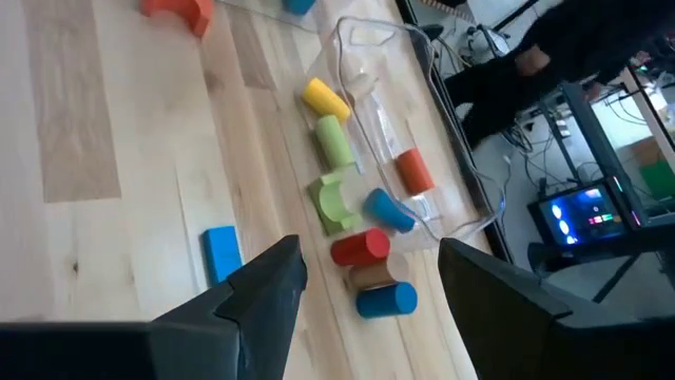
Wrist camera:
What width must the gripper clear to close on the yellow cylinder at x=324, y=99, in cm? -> 3.2 cm, roughly.
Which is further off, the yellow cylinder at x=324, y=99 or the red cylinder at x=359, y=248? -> The yellow cylinder.
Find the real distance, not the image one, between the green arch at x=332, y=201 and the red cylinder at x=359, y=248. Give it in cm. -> Roughly 6.6 cm in a straight line.
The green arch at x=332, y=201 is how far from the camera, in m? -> Depth: 0.372 m.
